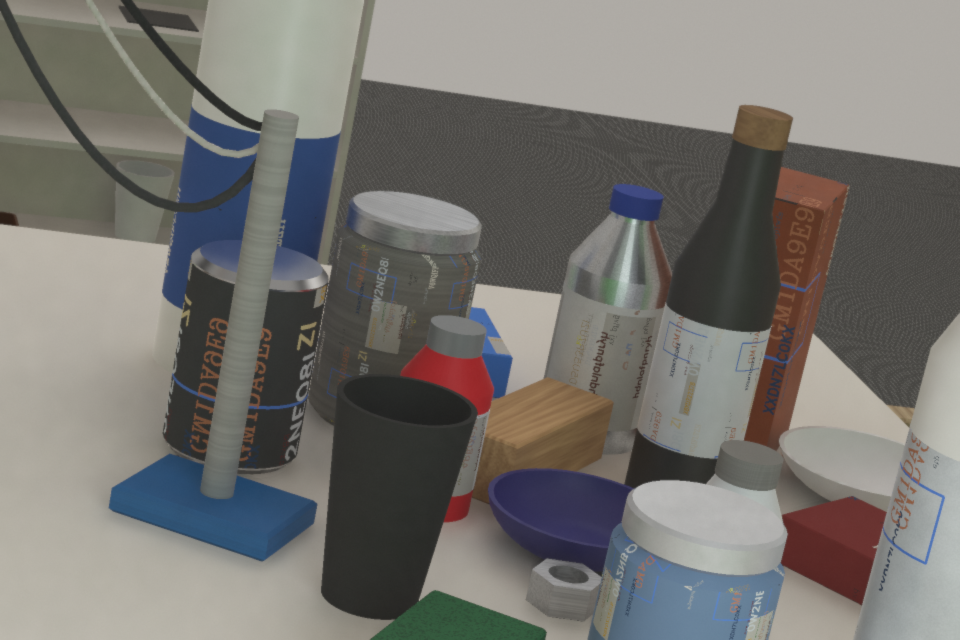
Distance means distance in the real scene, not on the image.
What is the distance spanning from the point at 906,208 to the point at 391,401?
4620 mm

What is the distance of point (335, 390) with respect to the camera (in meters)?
1.300

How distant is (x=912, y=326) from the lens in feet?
14.905

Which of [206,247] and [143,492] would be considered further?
[206,247]

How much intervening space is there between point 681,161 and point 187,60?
8.941ft

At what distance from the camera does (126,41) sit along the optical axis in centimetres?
297.9

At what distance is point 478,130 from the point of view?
5.480 m

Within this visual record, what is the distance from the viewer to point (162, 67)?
3006 millimetres

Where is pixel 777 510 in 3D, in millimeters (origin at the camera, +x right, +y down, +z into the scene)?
(140, 89, 1068)

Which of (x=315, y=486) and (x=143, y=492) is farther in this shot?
(x=315, y=486)

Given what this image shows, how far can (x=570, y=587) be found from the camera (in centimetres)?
111.4

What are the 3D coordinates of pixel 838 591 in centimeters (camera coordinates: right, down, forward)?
(19.2, 14.5, 121.8)

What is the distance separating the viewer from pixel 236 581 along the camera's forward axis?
1087 millimetres

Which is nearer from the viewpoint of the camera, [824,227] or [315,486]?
[315,486]

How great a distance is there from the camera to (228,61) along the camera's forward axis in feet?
4.218

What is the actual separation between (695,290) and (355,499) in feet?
0.893

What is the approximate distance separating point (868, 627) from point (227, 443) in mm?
326
